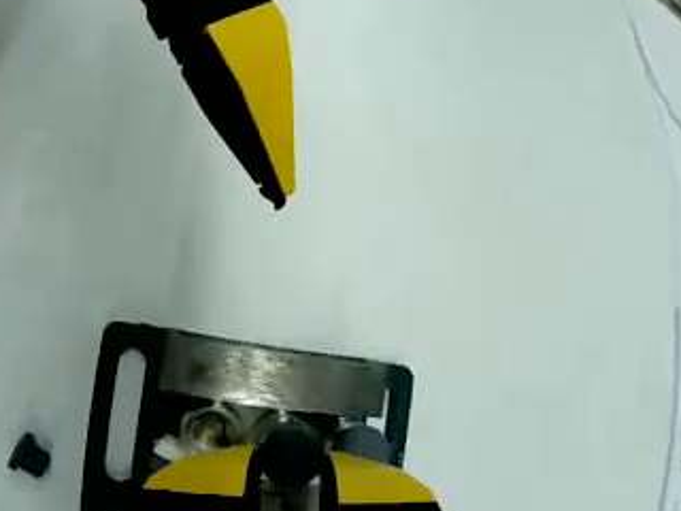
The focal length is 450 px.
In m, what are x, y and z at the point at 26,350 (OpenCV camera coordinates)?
(-0.131, 0.042, 0.155)

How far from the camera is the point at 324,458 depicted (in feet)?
0.36

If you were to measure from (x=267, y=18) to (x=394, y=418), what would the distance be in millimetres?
168

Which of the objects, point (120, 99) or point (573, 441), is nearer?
point (120, 99)

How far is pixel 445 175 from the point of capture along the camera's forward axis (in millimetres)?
240

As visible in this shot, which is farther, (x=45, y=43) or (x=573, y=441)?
(x=573, y=441)

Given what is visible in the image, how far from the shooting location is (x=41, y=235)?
0.17 m

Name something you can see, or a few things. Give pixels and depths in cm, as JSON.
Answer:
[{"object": "vise", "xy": [124, 429], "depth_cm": 16.1}, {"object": "dark rubber stopper", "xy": [294, 454], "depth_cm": 11.9}]

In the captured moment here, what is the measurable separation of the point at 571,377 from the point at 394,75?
0.677ft

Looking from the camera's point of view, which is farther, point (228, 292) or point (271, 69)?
point (228, 292)

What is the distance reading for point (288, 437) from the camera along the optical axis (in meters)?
0.12

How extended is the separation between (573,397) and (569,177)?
0.14 metres

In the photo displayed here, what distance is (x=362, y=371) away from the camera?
156 mm

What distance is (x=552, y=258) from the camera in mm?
253

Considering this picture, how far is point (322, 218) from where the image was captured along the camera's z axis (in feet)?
0.69

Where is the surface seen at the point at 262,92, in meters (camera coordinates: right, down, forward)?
(-0.017, -0.037, 0.097)

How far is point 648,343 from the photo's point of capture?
27.0 cm

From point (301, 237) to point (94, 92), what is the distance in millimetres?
127
